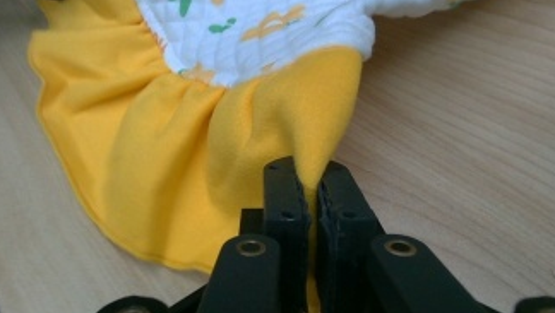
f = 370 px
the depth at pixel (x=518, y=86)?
Approximately 0.153 m

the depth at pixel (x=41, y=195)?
Approximately 0.171 m

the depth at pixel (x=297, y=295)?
Approximately 0.078 m

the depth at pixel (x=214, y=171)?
Approximately 0.139 m

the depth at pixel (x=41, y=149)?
Approximately 0.186 m

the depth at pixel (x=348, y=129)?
Approximately 0.158 m

